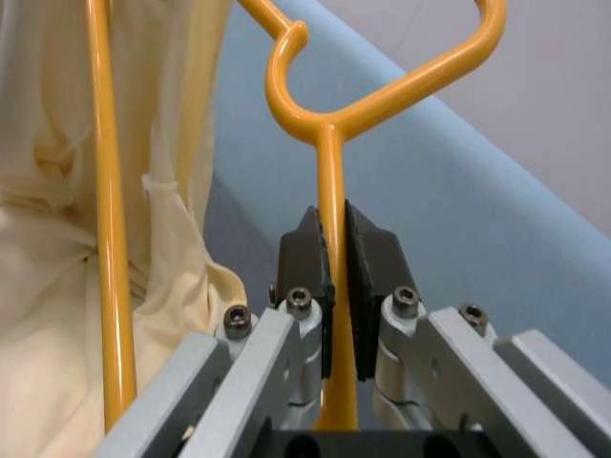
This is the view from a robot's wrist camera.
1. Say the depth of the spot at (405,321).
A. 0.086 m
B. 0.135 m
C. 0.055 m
A
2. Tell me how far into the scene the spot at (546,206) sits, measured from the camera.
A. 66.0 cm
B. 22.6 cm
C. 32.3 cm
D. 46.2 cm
D
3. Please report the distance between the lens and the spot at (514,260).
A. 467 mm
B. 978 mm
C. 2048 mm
A
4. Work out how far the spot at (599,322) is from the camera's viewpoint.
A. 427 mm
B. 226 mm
A
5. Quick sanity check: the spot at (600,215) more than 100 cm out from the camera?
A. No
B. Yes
A
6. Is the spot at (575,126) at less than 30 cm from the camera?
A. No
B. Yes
A
